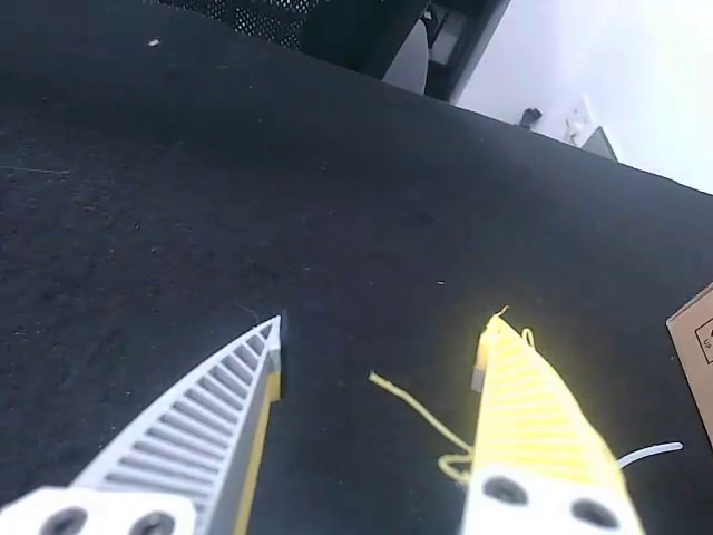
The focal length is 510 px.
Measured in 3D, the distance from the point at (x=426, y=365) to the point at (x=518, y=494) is 15.5 cm.
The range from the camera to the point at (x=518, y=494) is 7.7 cm.
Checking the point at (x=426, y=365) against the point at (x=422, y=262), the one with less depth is the point at (x=426, y=365).
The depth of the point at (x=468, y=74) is 173.5 cm.
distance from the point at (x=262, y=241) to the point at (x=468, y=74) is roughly 167.8 cm
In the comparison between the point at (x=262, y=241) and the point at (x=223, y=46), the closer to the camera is the point at (x=262, y=241).
